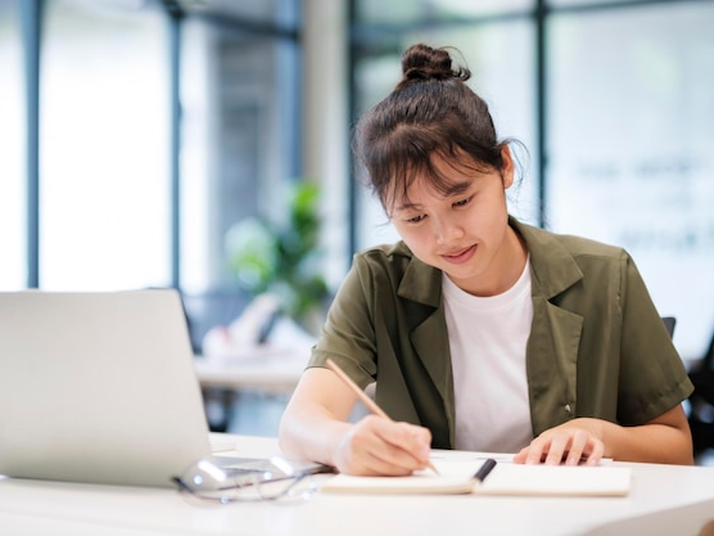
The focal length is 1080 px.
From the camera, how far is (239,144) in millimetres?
7633

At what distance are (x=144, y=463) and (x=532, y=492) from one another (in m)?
0.45

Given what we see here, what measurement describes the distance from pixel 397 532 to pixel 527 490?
249mm

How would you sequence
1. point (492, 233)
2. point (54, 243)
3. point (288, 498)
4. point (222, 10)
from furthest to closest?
1. point (222, 10)
2. point (54, 243)
3. point (492, 233)
4. point (288, 498)

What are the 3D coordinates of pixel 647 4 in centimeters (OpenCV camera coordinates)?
(185, -167, 690)

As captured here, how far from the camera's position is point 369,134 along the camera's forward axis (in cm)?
172

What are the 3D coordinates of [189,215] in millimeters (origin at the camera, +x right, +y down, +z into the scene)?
(-1116, -351, 7205)

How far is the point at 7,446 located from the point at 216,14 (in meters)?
6.36

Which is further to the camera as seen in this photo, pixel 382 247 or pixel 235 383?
pixel 235 383

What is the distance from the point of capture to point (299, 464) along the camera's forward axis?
1.43m

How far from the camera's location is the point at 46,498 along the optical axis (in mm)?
1230

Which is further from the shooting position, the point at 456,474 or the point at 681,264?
the point at 681,264

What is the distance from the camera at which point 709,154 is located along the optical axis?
6712 mm

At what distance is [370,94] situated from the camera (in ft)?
25.8

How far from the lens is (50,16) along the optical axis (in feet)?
20.2

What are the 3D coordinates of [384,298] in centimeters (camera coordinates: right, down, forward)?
(5, 5, 187)

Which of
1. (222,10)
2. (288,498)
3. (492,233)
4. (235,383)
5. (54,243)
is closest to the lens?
(288,498)

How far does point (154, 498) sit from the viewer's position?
120cm

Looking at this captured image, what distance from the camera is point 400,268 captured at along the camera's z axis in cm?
191

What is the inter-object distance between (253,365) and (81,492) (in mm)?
2803

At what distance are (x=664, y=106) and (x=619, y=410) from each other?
212 inches

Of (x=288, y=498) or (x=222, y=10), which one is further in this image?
(x=222, y=10)

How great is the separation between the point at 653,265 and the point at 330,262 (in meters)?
2.30
